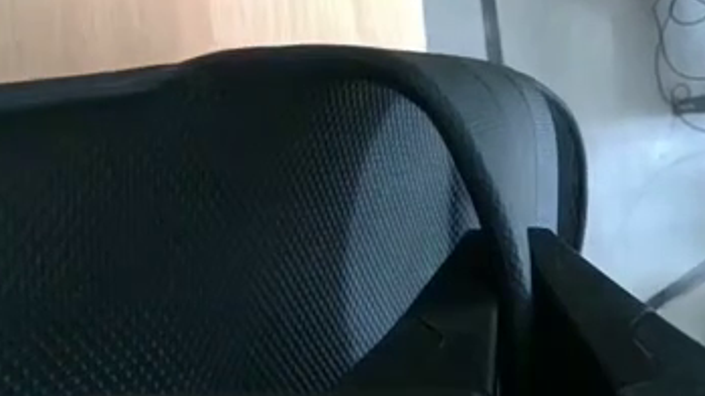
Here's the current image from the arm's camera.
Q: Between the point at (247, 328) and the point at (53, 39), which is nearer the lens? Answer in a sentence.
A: In the depth comparison of the point at (53, 39) and the point at (247, 328), the closer one is the point at (247, 328).
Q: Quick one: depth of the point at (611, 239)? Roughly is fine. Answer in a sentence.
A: From the viewpoint of this photo, the point at (611, 239) is 2.33 metres away.
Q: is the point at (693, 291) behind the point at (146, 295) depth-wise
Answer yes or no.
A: yes
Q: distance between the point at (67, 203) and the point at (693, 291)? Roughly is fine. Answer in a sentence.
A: The Euclidean distance from the point at (67, 203) to the point at (693, 291) measures 3.07 metres.
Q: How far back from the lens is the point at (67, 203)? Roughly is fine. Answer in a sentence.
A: Seen from the camera, the point at (67, 203) lies at a depth of 0.11 metres.
